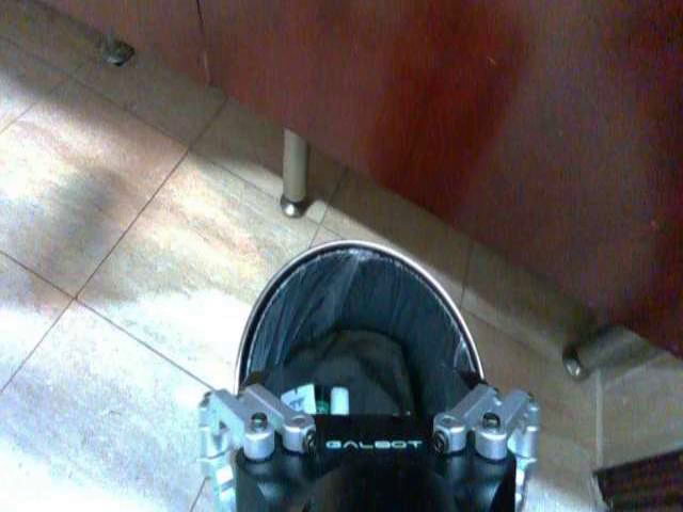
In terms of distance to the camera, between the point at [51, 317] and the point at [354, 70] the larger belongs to the point at [51, 317].
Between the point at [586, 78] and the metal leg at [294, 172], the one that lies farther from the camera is the metal leg at [294, 172].
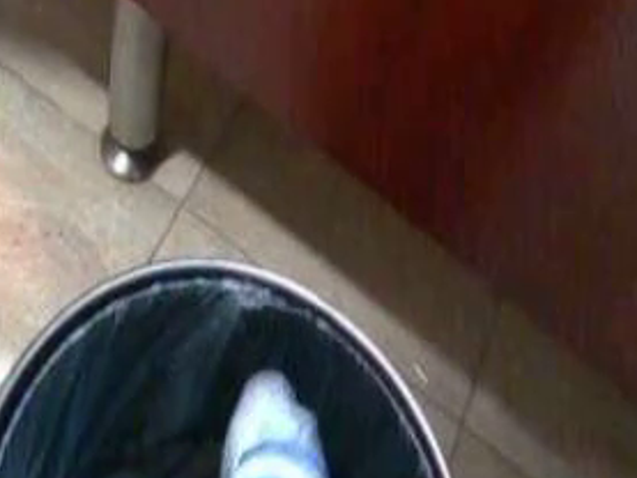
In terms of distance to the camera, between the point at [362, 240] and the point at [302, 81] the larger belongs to the point at [362, 240].
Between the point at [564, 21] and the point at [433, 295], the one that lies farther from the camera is the point at [433, 295].
